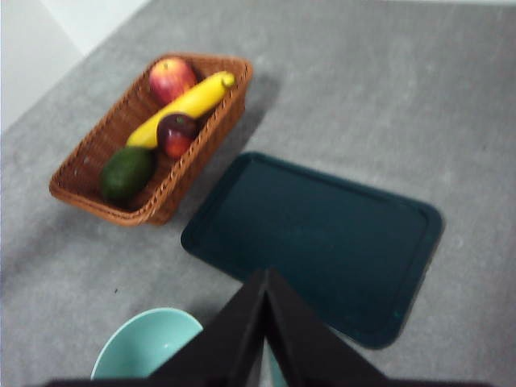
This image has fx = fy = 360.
Give me the side offset to the dark maroon fruit located at 177,134, measured from the fingertips.
Options: left: 11.3 centimetres | right: 11.3 centimetres
left: 11.3 centimetres
left or right to line up w/ the long yellow banana located at 180,108?
Options: right | left
left
Check whether the dark tray located at 315,241 lies right of the TCP.
Options: No | Yes
Yes
remaining TCP advance to the dark maroon fruit located at 177,134?
Options: 36.6 centimetres | 71.2 centimetres | 18.8 centimetres
36.6 centimetres
